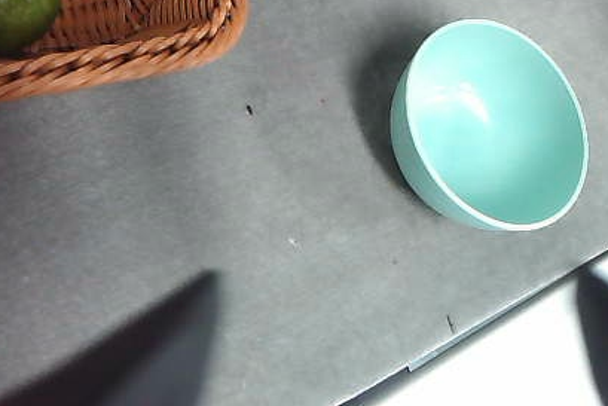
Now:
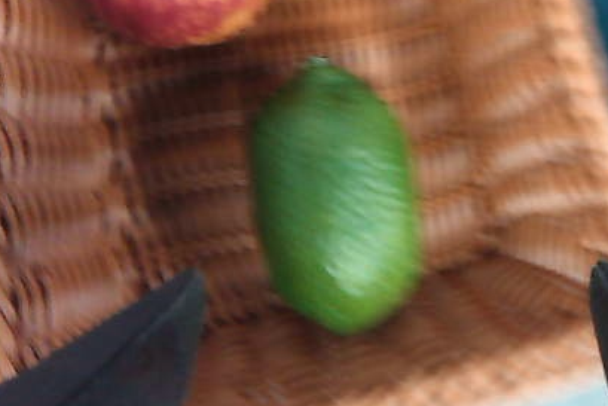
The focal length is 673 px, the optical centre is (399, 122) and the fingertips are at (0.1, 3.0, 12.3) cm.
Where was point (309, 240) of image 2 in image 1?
out of view
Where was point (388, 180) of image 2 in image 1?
out of view
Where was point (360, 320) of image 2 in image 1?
[8, 23]
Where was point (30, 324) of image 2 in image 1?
out of view
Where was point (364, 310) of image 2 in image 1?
[10, 15]
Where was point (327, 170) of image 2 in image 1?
out of view
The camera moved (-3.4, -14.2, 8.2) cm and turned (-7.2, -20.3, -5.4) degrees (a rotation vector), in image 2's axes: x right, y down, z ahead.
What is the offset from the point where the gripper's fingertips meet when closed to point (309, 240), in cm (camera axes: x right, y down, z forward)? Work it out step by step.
Same point in image 1: out of view, so can't triangulate
Depth ~ 20.0 cm
Right of the camera = (x - centre x) * depth / focal length = (309 - 399) * 20.0 / 673 = -2.7 cm
Down from the camera = (y - centre y) * depth / focal length = (240 - 122) * 20.0 / 673 = 3.5 cm
From the fingertips = (right, down, depth) - fingertips = (-2.7, 3.5, 20.0) - (0.1, 3.0, 12.3) = (-2.8, 0.5, 7.7) cm
Between the fingers? no
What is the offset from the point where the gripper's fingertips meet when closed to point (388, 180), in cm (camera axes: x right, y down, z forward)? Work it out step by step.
Same point in image 1: out of view, so can't triangulate
Depth ~ 20.7 cm
Right of the camera = (x - centre x) * depth / focal length = (388 - 399) * 20.7 / 673 = -0.3 cm
Down from the camera = (y - centre y) * depth / focal length = (180 - 122) * 20.7 / 673 = 1.8 cm
From the fingertips = (right, down, depth) - fingertips = (-0.3, 1.8, 20.7) - (0.1, 3.0, 12.3) = (-0.4, -1.2, 8.4) cm
Between the fingers? no
